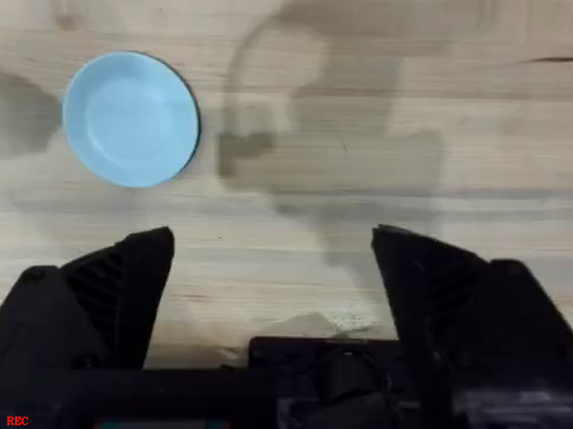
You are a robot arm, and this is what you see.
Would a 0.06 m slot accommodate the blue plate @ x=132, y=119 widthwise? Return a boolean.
False
